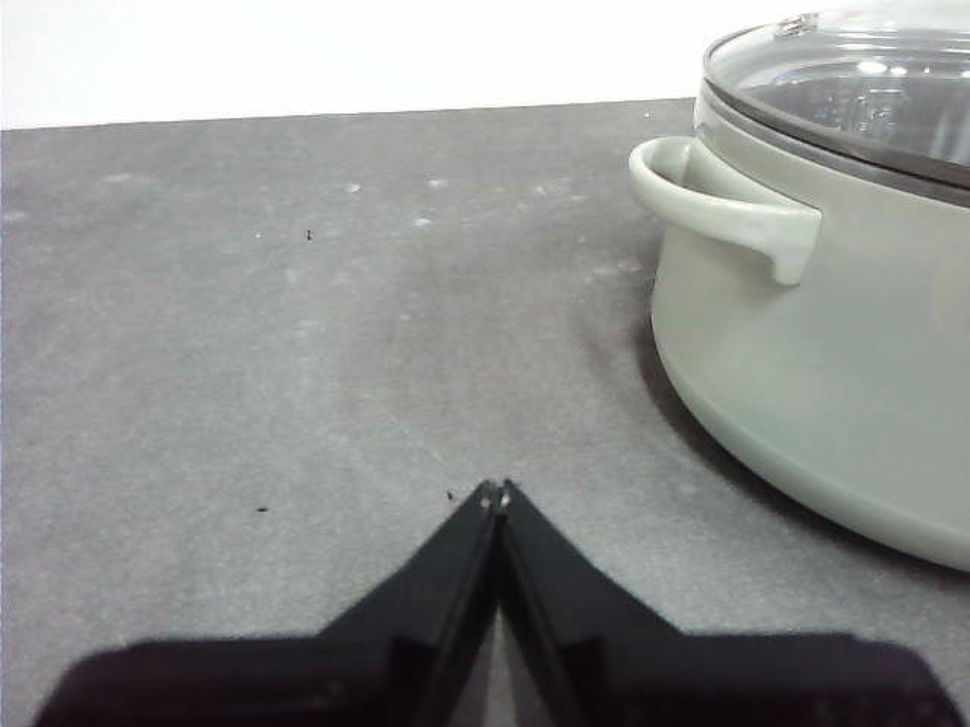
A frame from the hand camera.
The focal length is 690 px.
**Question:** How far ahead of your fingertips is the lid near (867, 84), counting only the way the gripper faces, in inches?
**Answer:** The lid near (867, 84): 9.0 inches.

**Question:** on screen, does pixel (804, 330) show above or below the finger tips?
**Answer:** Pixel (804, 330) appears above the finger tips in the picture.

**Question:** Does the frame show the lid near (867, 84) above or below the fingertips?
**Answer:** In the frame, the lid near (867, 84) is above the fingertips.

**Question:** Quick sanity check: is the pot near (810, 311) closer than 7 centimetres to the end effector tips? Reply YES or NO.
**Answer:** NO

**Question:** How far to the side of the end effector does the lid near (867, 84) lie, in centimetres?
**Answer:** 17.1 centimetres to the right to line up with the lid near (867, 84).

